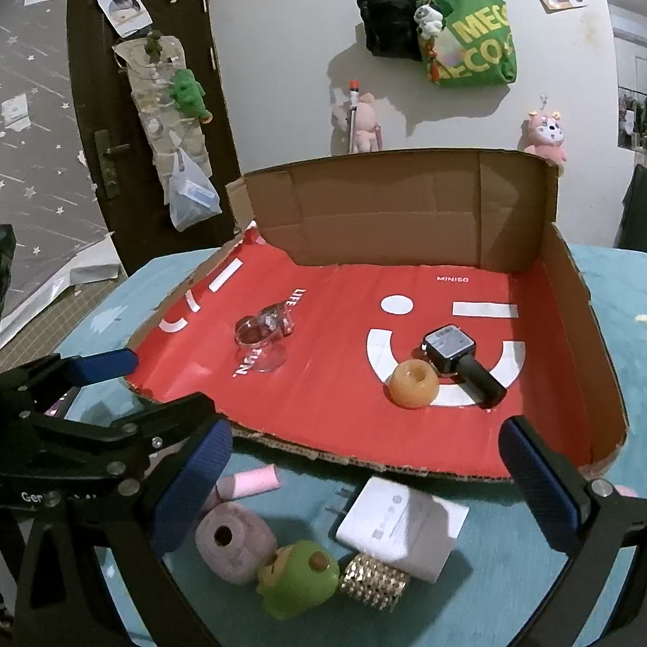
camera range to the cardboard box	12.5in
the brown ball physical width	1.4in
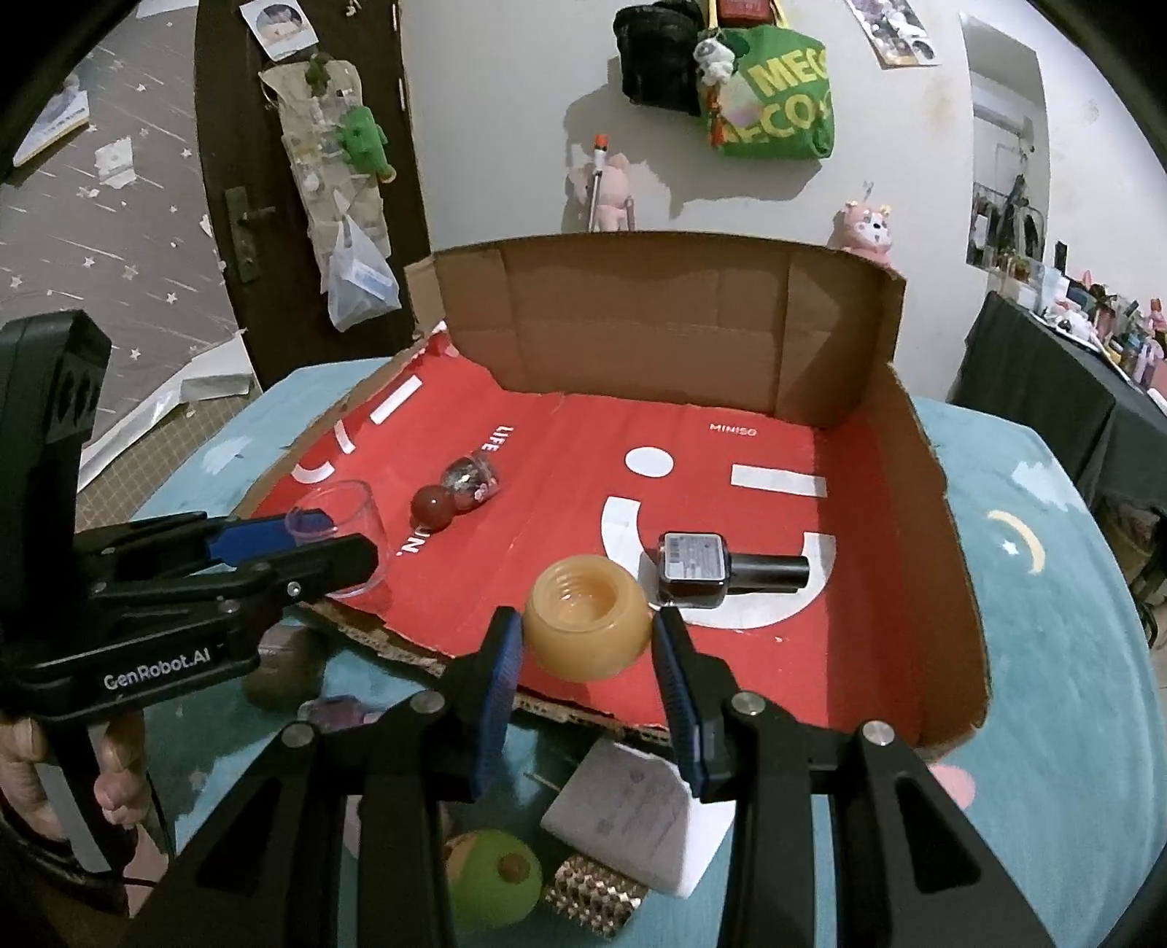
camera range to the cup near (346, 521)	6.0in
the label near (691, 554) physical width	1.2in
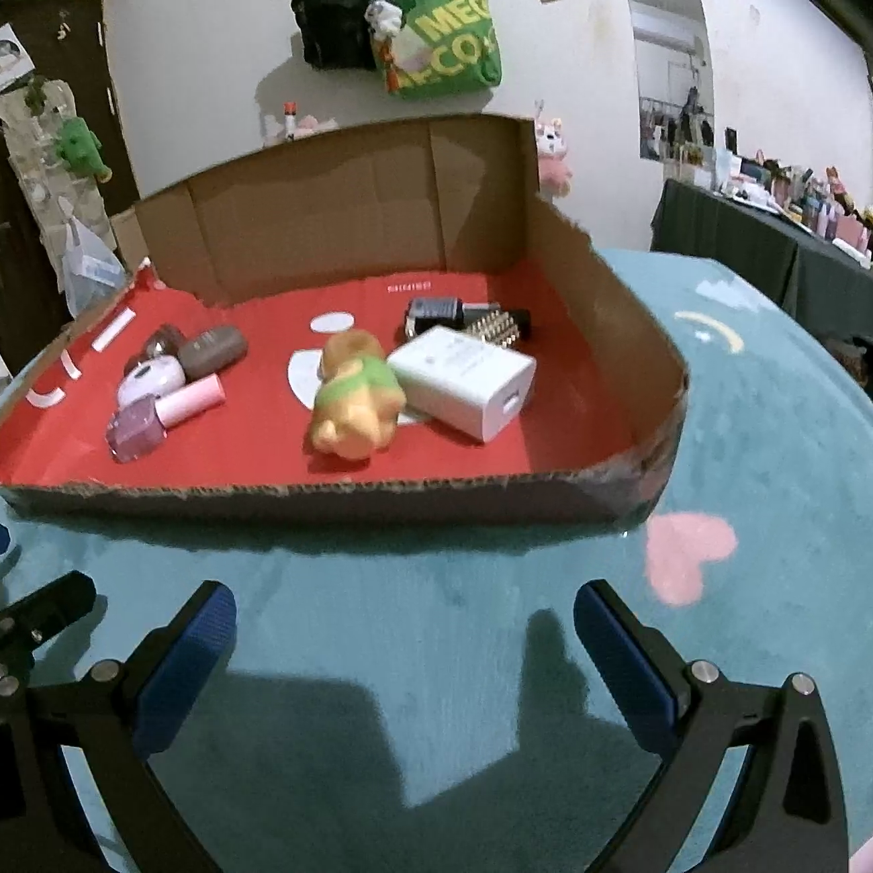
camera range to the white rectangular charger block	6.6in
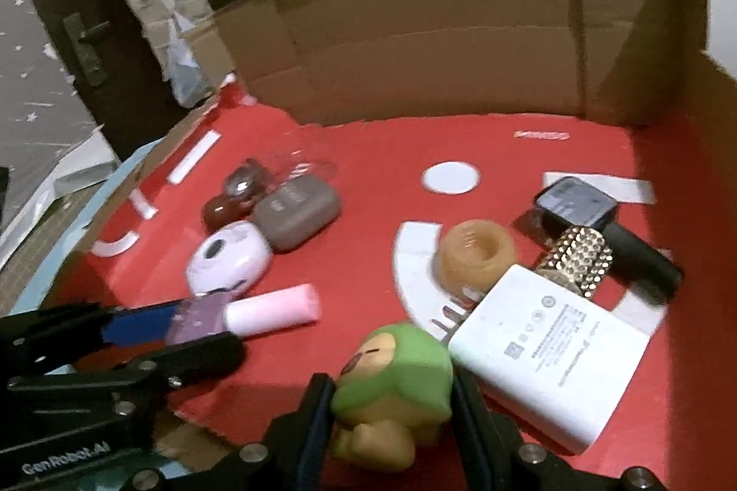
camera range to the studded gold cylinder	5.2in
